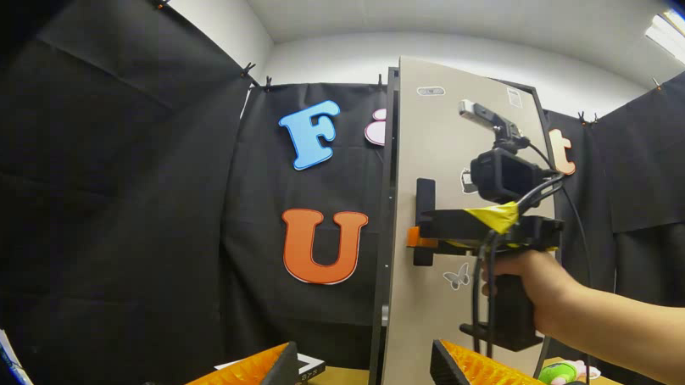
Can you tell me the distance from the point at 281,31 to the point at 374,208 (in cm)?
197.9

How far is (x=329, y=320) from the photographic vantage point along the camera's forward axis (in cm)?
85.9

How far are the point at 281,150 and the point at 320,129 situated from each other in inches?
7.63

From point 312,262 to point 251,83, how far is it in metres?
1.005

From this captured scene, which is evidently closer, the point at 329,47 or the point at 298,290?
the point at 298,290

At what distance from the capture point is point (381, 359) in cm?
42.8

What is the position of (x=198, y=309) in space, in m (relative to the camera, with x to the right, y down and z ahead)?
(-0.541, 0.454, 0.804)

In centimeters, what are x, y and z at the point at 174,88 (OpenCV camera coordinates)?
(-64.3, -46.7, 81.5)

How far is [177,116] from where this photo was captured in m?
0.845

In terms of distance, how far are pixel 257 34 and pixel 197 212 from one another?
1.797 metres

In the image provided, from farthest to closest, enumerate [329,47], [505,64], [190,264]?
[329,47] → [505,64] → [190,264]

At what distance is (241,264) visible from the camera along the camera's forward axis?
37.52 inches

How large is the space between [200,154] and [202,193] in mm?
169

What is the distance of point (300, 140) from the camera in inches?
45.21

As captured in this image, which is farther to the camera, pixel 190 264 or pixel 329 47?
pixel 329 47

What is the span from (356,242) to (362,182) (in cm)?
27.1

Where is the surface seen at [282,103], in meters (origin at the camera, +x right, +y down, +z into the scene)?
(-0.291, -0.490, 1.221)

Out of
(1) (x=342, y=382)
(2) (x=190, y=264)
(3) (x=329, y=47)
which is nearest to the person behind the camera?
(1) (x=342, y=382)

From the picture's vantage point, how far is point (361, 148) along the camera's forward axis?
1121 millimetres

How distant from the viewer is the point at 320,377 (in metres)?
0.689

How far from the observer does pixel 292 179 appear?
1086 mm

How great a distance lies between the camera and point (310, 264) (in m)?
0.943

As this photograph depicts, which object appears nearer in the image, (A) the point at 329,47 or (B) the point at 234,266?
(B) the point at 234,266
